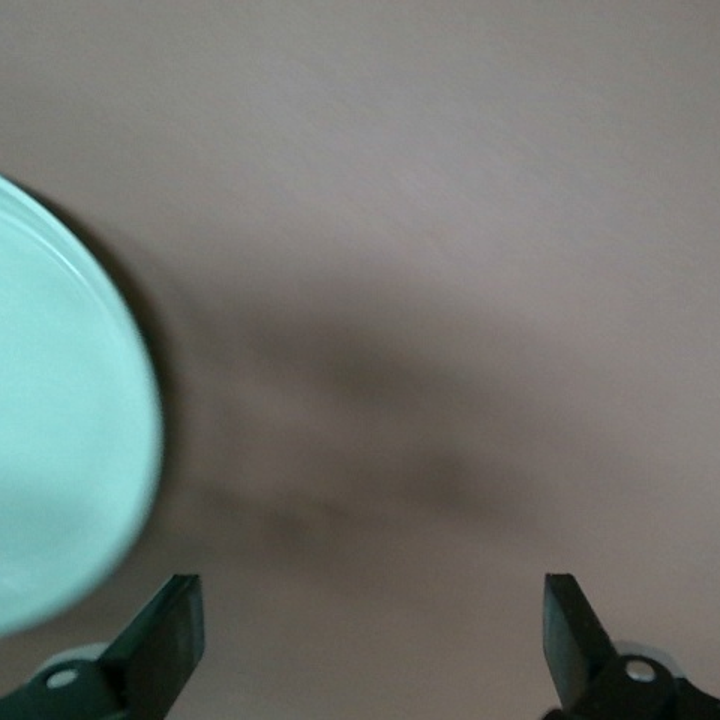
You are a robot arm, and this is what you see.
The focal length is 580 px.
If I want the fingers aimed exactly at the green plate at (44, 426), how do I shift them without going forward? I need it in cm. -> Depth aside, aligning with the green plate needs a move of 14.4 cm left and 3.0 cm up.
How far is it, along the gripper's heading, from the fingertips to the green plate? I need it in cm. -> Along the tool axis, the green plate sits beyond the tool tip by 8.1 cm.
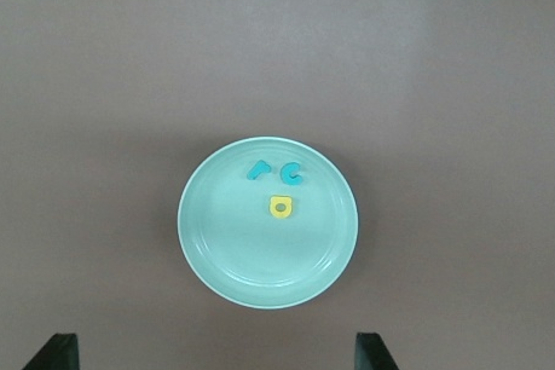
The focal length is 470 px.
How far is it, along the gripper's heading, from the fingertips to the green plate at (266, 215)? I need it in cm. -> Along the tool axis, the green plate sits beyond the tool tip by 37.1 cm.
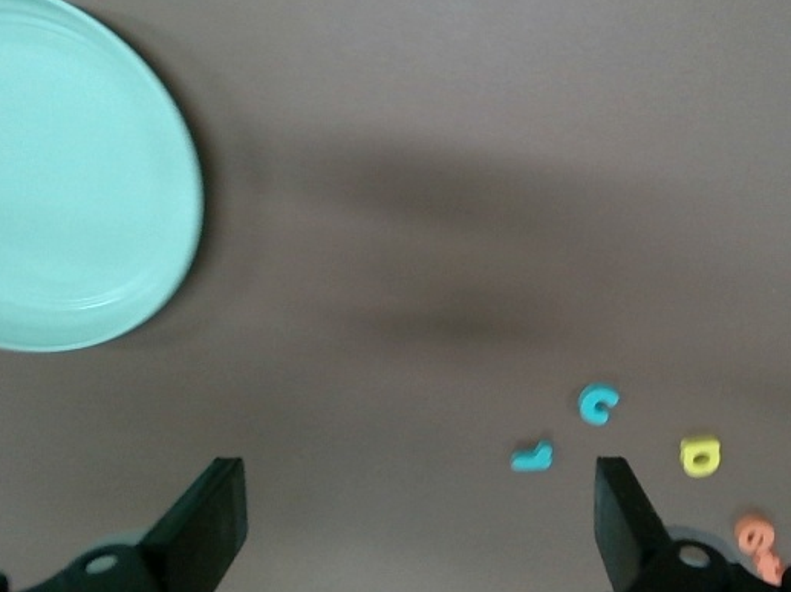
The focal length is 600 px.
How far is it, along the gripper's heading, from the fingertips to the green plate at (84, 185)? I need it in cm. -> Along the tool axis, the green plate sits beyond the tool tip by 17.3 cm.
